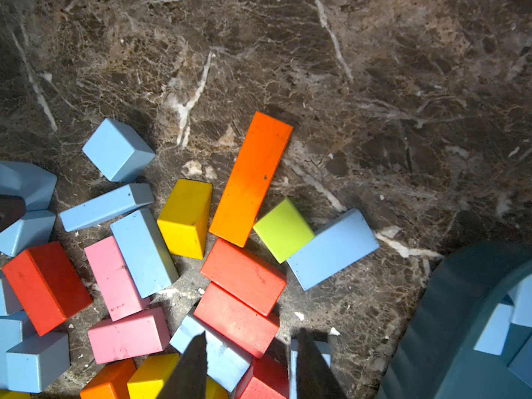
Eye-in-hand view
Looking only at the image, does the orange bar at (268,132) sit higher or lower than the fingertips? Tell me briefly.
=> In the image, the orange bar at (268,132) appears higher than the fingertips.
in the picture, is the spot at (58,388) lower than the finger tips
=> Yes.
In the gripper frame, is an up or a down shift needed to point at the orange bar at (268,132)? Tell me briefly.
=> It's up in the gripper's frame.
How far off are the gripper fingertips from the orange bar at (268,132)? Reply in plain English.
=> Straight-line range from the fingertips to the orange bar at (268,132): 13 centimeters.
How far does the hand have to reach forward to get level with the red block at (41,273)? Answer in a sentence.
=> In the pointing direction, the distance still to close between the jaws and the red block at (41,273) is 9 centimeters.
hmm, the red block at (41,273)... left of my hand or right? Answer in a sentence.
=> Measured against the claw, the red block at (41,273) lies left.
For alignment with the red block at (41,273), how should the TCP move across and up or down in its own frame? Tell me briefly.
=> Go 16 centimeters left and 4 centimeters down.
